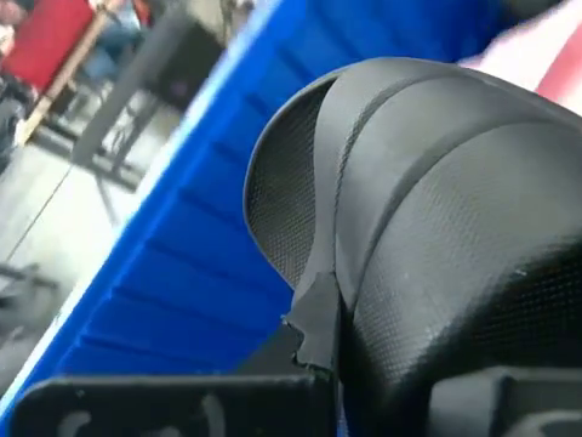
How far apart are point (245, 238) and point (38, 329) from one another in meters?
3.076

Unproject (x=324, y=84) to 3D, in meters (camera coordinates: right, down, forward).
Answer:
(0.012, -0.046, 0.135)

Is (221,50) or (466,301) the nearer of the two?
(466,301)

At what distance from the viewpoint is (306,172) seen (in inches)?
5.50

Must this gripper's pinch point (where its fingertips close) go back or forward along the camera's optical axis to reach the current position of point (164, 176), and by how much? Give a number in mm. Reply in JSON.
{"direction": "forward", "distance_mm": 115}

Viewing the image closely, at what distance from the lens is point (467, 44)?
0.913ft

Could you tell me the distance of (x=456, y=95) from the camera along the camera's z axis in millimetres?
96

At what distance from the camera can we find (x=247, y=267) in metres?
0.275

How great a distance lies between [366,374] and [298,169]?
0.084 meters

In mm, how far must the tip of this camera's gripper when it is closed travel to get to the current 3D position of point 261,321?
205

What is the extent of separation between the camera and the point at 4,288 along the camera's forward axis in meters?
2.873

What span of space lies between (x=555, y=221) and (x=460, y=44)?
26.1 cm

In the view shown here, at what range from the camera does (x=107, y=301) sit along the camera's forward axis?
238mm

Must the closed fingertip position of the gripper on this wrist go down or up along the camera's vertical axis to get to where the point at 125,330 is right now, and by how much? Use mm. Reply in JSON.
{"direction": "down", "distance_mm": 51}

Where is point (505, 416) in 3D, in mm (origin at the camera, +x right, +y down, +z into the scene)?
(20, 18, 35)

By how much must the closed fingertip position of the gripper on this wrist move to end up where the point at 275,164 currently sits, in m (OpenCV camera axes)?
(-0.021, -0.040, 0.036)

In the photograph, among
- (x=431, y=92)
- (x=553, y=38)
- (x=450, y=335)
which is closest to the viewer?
(x=450, y=335)

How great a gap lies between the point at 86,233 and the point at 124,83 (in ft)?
4.551

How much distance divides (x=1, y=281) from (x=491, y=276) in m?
3.568

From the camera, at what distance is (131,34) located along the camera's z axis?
2.487 metres

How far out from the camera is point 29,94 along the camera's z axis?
7.848 feet

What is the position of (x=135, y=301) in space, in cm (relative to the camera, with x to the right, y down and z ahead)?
(-9.6, 5.1, 24.6)

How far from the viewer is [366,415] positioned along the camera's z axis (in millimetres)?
70

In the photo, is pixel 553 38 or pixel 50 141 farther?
pixel 50 141

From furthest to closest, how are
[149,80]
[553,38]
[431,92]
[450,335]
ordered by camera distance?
[149,80], [553,38], [431,92], [450,335]

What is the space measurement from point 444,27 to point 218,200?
19.4cm
